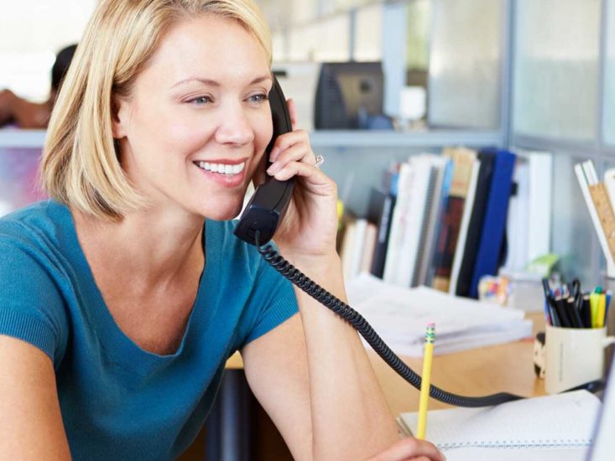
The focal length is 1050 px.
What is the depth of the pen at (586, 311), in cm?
146.2
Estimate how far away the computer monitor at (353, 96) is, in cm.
267.8
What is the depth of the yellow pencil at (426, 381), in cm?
109.5
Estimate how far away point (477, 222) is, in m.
2.125
